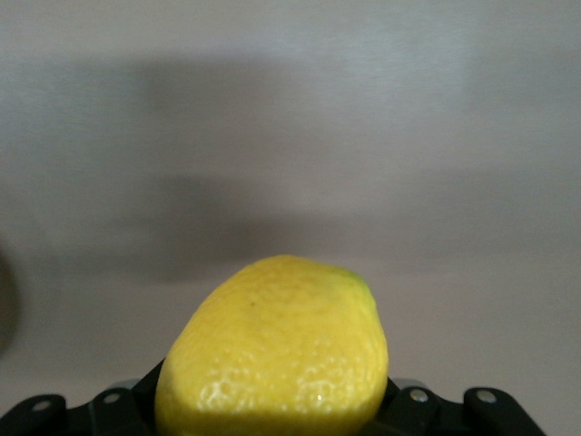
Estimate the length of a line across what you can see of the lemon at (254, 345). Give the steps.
Physical span ≈ 6.6 cm
Edge pixels: (172, 345), (386, 345)
Span in the image = 386 - 172 = 214 px
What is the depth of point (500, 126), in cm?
22.7
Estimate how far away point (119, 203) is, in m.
0.239
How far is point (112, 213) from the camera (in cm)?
24.1
